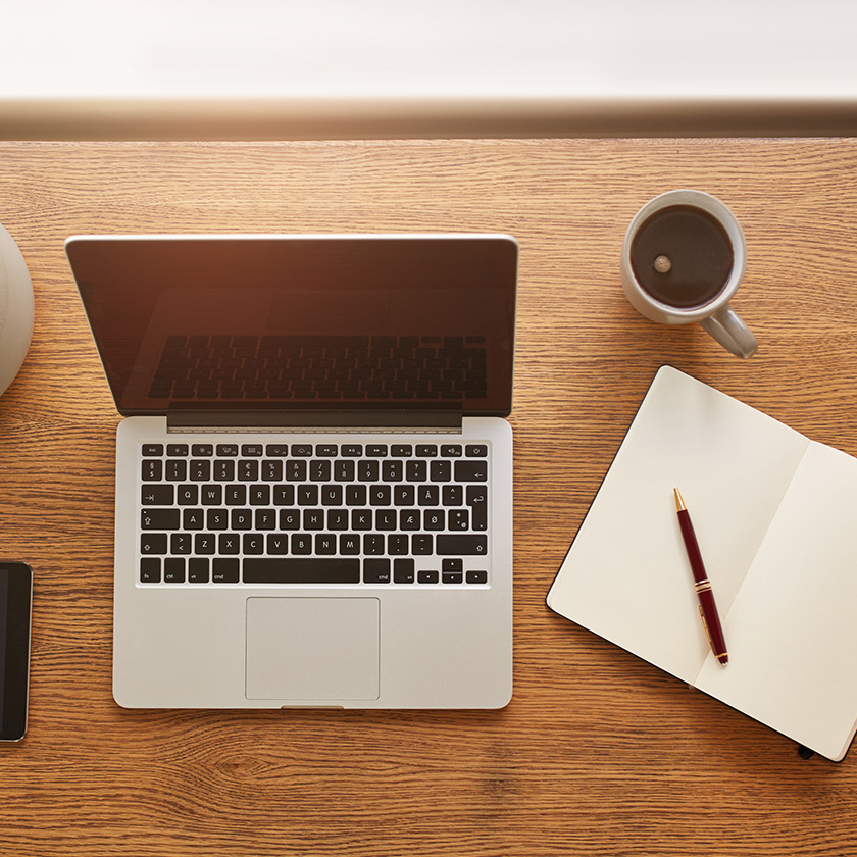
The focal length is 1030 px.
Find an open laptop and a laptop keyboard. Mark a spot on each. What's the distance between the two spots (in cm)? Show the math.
Open laptop: pixel (308, 466), depth ≈ 81.0 cm
Laptop keyboard: pixel (314, 514), depth ≈ 80.9 cm
Difference across the image ≈ 3.8 cm
Depth difference = 81.0 - 80.9 = 0.1 cm
Total distance = √(difference across the image² + depth difference²) = √(3.8² + 0.1²) = 3.8 cm
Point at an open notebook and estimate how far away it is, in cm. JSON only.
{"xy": [758, 554], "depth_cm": 80.3}
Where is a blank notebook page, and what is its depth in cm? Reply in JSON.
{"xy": [825, 598], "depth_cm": 79.4}
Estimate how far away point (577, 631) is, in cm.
81.2
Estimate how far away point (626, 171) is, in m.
0.84
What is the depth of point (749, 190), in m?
0.84
